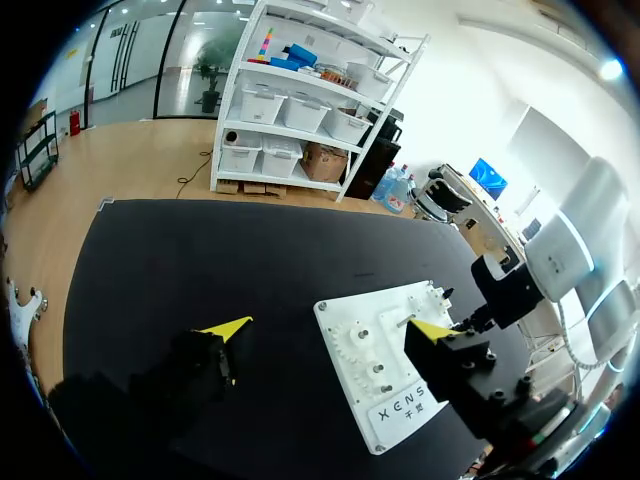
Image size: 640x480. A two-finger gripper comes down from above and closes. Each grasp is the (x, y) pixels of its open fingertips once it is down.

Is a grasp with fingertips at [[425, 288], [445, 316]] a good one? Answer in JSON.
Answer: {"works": false, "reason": "misses"}

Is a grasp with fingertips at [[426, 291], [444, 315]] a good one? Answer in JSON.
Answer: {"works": false, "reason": "misses"}

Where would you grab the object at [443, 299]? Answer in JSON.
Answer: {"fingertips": [[433, 283], [451, 310]]}

